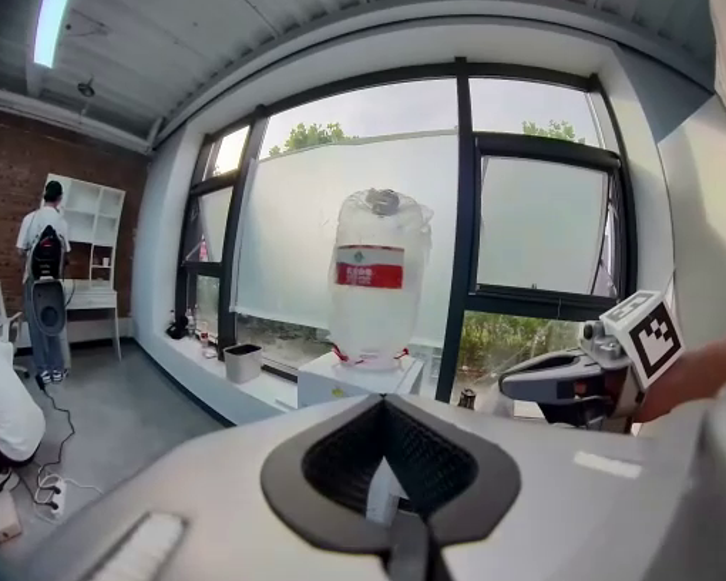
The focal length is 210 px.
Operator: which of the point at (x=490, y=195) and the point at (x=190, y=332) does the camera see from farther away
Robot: Looks like the point at (x=190, y=332).
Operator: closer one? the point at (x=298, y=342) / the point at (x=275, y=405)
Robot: Should be the point at (x=275, y=405).
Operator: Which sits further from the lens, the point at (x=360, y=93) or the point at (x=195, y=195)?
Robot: My answer is the point at (x=195, y=195).
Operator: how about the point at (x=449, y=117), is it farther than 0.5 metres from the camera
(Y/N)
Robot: Y.
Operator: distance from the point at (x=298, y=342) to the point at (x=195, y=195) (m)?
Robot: About 1.95 metres apart.
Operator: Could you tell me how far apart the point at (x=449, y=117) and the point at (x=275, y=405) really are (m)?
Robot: Just about 1.95 metres.
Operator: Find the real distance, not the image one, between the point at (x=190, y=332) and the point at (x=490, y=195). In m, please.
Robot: The distance is about 2.65 metres.
